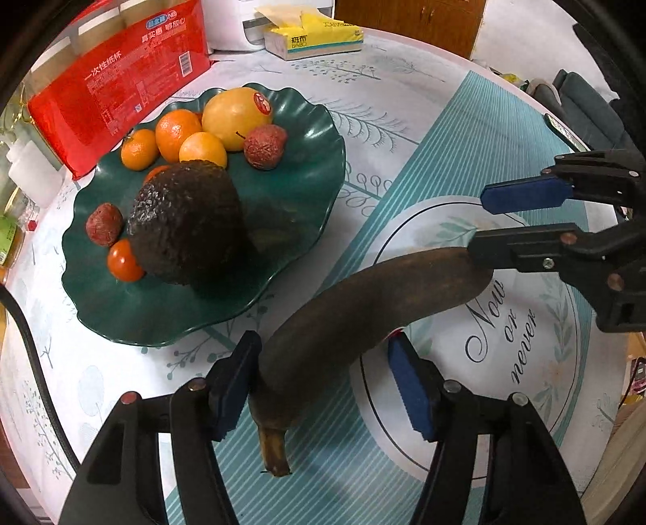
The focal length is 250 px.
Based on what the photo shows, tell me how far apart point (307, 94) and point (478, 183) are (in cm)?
19.3

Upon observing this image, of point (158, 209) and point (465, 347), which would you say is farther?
point (465, 347)

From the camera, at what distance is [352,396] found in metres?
0.113

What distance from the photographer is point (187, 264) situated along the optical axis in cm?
9.7

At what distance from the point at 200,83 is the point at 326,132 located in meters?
0.271

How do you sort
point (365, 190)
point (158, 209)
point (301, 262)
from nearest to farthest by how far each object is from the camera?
point (158, 209)
point (301, 262)
point (365, 190)

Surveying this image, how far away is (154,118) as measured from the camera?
221mm

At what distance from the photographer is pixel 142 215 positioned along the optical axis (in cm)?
8.6

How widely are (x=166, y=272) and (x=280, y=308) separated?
0.204 feet

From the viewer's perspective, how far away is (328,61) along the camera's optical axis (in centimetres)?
26.1

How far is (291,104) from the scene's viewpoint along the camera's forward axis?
6.84 inches

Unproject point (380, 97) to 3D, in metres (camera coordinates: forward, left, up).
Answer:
(0.215, -0.064, 0.192)

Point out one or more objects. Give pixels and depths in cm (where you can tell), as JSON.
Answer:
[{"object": "yellow tissue box", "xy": [315, 36]}, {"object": "avocado", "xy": [189, 225], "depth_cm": 9.3}, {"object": "black cable", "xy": [32, 343]}, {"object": "yellow fruit", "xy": [238, 113], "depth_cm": 13.7}, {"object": "green wavy plate", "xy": [303, 194], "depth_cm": 14.7}, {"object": "dark brown overripe banana", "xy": [363, 318], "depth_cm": 9.7}]

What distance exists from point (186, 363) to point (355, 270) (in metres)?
0.110

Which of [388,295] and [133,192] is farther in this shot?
[133,192]

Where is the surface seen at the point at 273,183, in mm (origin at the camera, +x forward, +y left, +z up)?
(158, 32, 61)

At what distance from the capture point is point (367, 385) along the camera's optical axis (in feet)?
0.378

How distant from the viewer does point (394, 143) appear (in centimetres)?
18.2
